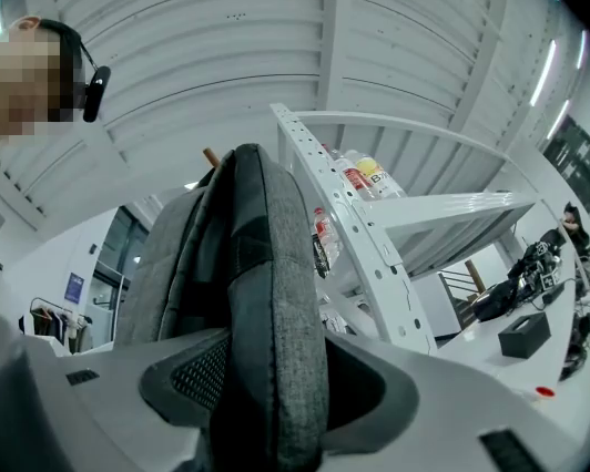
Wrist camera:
Comparing the point at (281, 153) with the bottles at (360, 177), the object at greater depth is the point at (281, 153).
Looking through the camera, the point at (341, 191) is about 21.4 centimetres away.
The bottles at (360, 177) and the point at (223, 150) sit about 144.3 centimetres from each other.
